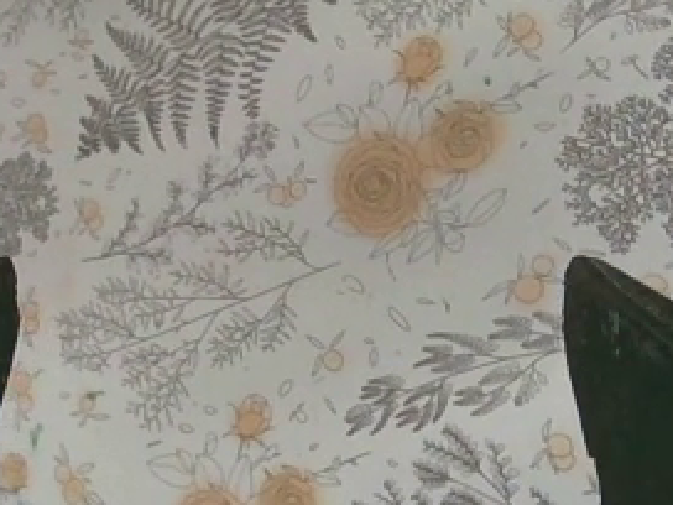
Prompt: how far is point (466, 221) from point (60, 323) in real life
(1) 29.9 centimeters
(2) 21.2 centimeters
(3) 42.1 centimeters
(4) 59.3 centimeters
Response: (2) 21.2 centimeters

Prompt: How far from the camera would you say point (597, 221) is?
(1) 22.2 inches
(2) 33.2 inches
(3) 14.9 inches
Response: (3) 14.9 inches

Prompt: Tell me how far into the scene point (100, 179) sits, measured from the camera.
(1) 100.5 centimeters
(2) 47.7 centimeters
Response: (2) 47.7 centimeters

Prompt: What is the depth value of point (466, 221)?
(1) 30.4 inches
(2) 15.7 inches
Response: (2) 15.7 inches

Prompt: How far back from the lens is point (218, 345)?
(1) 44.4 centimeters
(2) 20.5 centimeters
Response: (1) 44.4 centimeters

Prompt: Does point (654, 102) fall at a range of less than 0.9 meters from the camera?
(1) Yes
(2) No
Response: (1) Yes

